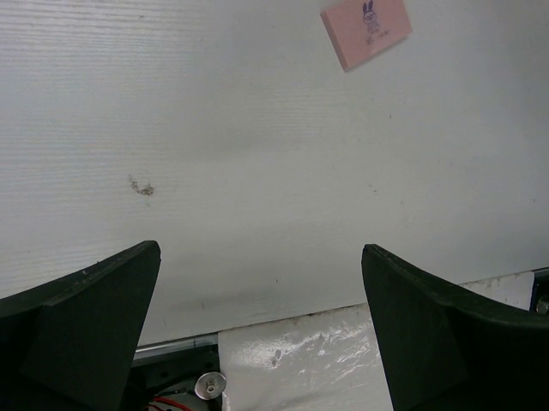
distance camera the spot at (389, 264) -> 12 centimeters.
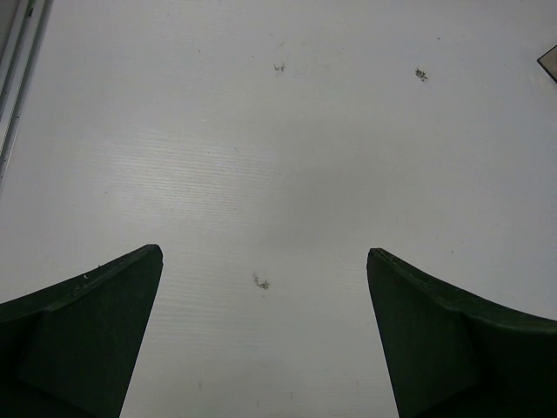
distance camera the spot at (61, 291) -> 9 centimeters.
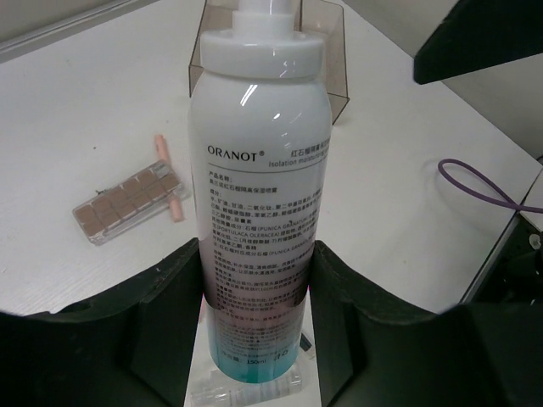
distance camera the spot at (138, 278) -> 10 centimeters.
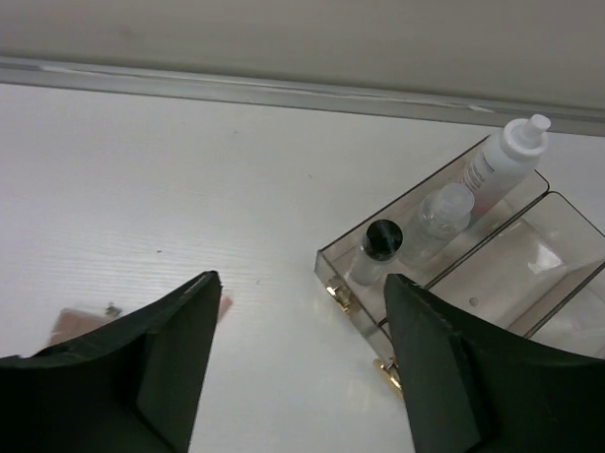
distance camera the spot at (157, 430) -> 9 centimeters.
